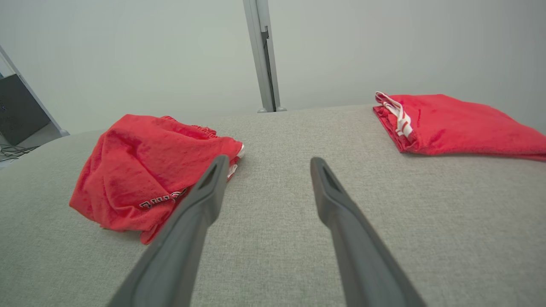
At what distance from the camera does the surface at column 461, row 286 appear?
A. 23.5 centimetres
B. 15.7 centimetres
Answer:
B
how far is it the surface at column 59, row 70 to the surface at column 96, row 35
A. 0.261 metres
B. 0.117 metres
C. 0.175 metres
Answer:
A
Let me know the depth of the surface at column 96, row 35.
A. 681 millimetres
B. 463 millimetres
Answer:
A
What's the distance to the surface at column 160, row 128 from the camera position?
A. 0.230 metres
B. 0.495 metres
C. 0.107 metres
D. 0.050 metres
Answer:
A
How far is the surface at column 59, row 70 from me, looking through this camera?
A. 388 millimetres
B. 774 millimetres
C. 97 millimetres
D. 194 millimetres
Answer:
B
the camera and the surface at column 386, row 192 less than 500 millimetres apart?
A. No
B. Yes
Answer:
B
